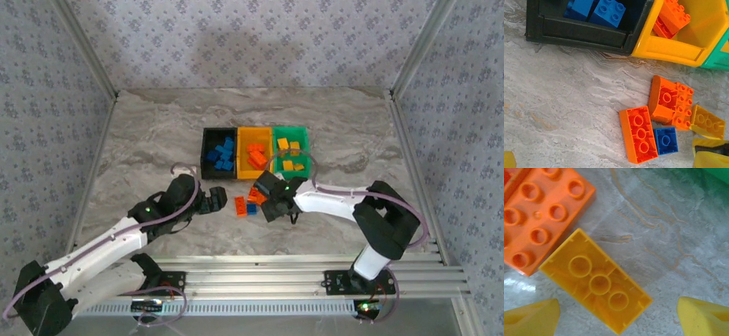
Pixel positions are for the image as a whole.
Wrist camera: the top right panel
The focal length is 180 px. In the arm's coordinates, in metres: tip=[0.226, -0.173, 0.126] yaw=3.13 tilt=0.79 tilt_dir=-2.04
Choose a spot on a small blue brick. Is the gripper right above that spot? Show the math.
Small blue brick: pixel (665, 140)
Spot straight below the gripper: (561, 149)
Offset right in the image: about 0.129 m
Offset up in the image: about 0.009 m
Image right, in the arm's axes = (cos(yaw), sin(yaw)) = (cos(3.13), sin(3.13)) = (-1.000, 0.012)
Image up, in the arm's axes = (-sin(yaw), cos(yaw)) = (-0.012, -1.000)
Move = offset right * image right + offset up * image up = 0.129 * (-1.000, 0.012) + 0.009 * (-0.012, -1.000) = (-0.129, -0.007) m
New position = tip + move = (0.226, -0.173) + (-0.129, -0.007) = (0.097, -0.180) m
Length of the move = sqrt((-0.129)^2 + (-0.007)^2) = 0.129 m
Lined up (within 0.02 m)? 0.129 >= 0.02, so no
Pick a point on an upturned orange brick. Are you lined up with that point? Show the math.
Upturned orange brick: pixel (639, 134)
Spot straight below the gripper: (561, 149)
Offset right in the image: about 0.091 m
Offset up in the image: about 0.017 m
Image right, in the arm's axes = (cos(yaw), sin(yaw)) = (cos(3.13), sin(3.13)) = (-1.000, 0.012)
Image up, in the arm's axes = (-sin(yaw), cos(yaw)) = (-0.012, -1.000)
Move = offset right * image right + offset up * image up = 0.091 * (-1.000, 0.012) + 0.017 * (-0.012, -1.000) = (-0.091, -0.016) m
New position = tip + move = (0.226, -0.173) + (-0.091, -0.016) = (0.135, -0.189) m
Length of the move = sqrt((-0.091)^2 + (-0.016)^2) = 0.092 m
Lined up (within 0.02 m)? 0.092 >= 0.02, so no
